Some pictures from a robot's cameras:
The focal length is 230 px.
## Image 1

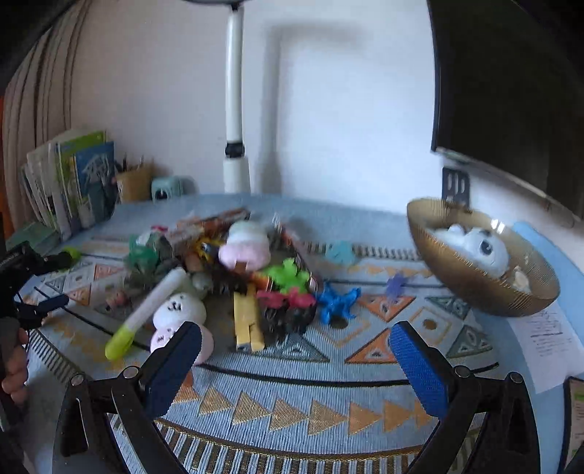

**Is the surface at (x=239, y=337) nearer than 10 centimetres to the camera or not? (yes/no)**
no

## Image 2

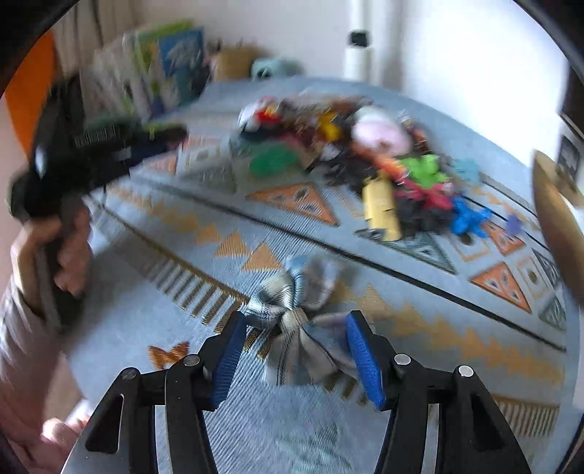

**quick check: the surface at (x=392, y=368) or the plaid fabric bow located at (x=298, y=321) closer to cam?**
the surface at (x=392, y=368)

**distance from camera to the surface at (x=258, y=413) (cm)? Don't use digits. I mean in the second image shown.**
eleven centimetres

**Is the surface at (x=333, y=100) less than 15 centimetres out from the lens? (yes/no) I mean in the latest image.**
no

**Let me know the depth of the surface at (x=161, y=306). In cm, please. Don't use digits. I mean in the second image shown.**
fifteen centimetres

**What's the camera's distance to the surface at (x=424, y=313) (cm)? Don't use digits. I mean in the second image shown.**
thirteen centimetres

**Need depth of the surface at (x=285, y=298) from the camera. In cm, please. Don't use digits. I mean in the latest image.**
thirteen centimetres

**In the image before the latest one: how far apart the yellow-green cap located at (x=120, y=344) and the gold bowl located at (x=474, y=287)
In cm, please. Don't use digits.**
thirty-six centimetres

